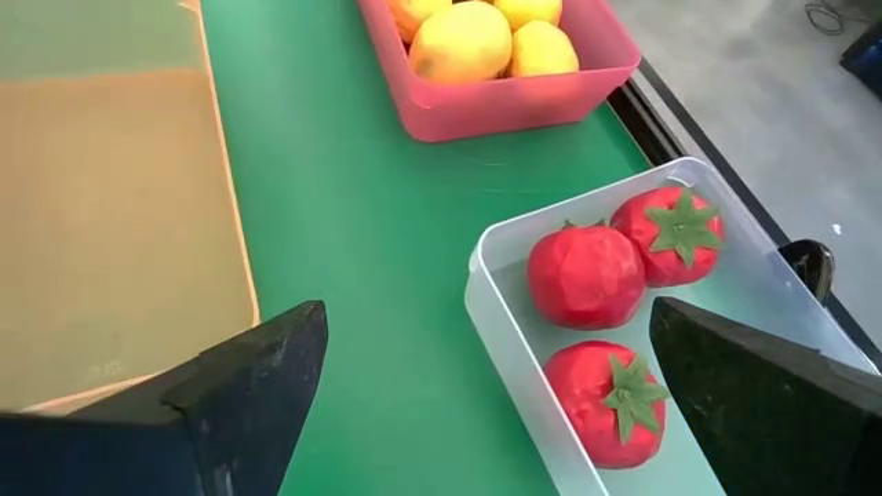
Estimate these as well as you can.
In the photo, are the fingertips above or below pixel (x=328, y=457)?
Above.
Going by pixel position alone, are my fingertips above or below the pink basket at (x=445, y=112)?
Below.
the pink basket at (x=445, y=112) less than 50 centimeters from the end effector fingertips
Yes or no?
Yes.
